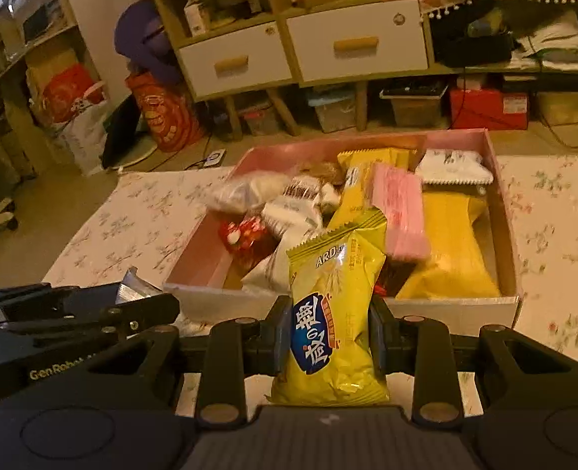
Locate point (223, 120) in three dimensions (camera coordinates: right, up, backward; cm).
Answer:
(-23.4, 39.6, -124.5)

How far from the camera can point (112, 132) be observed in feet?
4.478

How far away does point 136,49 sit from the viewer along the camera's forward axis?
1122 mm

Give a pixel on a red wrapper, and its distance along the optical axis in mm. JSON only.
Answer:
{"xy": [244, 236], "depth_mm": 288}

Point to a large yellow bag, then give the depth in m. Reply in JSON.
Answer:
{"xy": [451, 243], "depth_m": 0.223}

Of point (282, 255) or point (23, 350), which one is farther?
point (282, 255)

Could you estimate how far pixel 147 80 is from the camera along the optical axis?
1.245 metres

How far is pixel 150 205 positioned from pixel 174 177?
6.0cm

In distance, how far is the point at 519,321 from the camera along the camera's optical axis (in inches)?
8.30

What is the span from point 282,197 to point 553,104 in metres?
0.935

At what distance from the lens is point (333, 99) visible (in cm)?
106.8

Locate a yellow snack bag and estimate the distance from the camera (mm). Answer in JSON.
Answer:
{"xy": [334, 313], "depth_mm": 125}

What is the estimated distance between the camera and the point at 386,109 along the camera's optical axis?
1.098 m

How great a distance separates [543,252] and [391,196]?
0.138m

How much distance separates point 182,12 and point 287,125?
1.769 feet

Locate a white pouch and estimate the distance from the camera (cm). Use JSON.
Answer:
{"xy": [454, 168], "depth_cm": 27.2}

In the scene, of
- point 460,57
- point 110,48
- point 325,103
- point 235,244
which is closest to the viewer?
point 235,244

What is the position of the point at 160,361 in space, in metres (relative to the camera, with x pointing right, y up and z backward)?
(-0.029, -0.028, -0.076)

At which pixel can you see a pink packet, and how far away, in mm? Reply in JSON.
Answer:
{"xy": [399, 213], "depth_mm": 220}

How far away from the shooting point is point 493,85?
0.852m

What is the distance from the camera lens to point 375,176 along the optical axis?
0.832 ft

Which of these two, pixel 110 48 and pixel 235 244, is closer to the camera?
pixel 235 244
